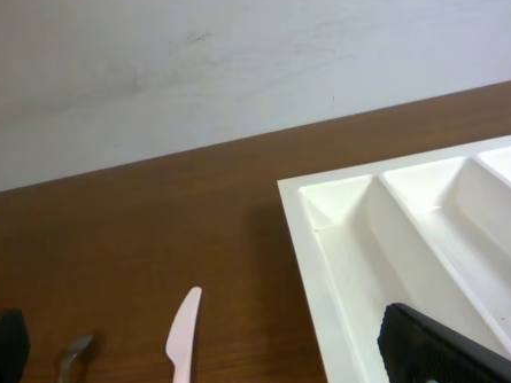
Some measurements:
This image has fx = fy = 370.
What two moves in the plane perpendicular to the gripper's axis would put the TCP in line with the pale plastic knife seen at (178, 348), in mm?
22 mm left and 164 mm down
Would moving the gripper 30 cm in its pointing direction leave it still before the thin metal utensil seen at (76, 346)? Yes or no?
No
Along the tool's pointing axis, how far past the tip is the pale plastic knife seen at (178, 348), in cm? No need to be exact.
14 cm
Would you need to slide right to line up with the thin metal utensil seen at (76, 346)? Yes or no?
No
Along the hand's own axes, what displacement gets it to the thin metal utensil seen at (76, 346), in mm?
109 mm left, 179 mm down and 150 mm forward
